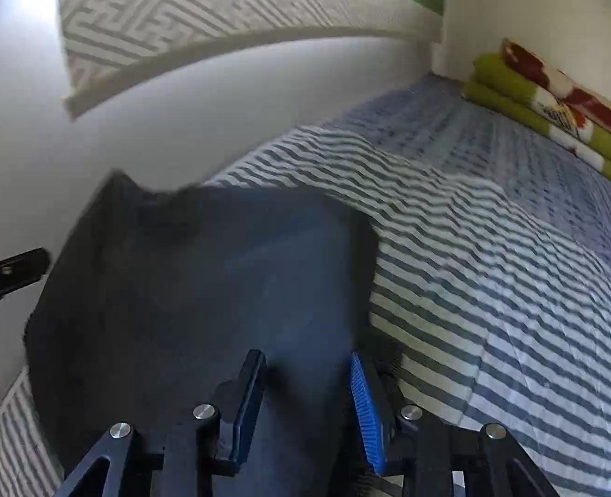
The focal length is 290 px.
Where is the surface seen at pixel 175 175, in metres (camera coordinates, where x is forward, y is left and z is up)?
(0.375, 0.184, 0.109)

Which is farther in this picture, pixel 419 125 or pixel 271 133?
pixel 419 125

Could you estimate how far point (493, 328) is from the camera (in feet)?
0.762

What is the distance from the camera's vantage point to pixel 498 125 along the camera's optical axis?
676 mm

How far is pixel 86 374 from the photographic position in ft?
0.509

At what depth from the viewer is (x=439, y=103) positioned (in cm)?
77.0

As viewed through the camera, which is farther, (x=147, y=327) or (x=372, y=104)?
(x=372, y=104)

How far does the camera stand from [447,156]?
487 mm

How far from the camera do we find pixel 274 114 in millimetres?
483

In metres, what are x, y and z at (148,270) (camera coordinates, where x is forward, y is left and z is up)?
(0.200, 0.121, -0.014)

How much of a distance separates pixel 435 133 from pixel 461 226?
0.346m

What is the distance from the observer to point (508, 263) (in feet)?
0.950

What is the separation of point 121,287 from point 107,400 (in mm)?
88

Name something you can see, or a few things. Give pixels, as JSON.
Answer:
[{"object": "grey garment", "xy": [391, 361]}]

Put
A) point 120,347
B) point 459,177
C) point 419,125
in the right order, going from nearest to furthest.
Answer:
1. point 120,347
2. point 459,177
3. point 419,125

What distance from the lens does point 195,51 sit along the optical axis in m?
0.268

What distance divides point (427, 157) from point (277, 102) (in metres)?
0.287

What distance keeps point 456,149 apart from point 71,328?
667 mm
